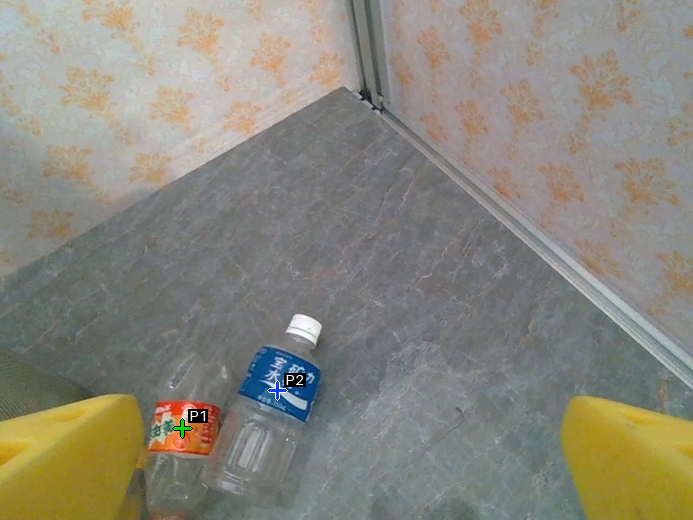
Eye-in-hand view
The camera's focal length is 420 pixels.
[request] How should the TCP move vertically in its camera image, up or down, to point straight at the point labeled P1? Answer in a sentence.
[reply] The gripper should go down.
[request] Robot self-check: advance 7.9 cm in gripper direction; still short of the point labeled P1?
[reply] yes
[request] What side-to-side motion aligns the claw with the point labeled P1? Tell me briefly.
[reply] From here, 14.2 cm left.
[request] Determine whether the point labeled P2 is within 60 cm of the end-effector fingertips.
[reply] yes
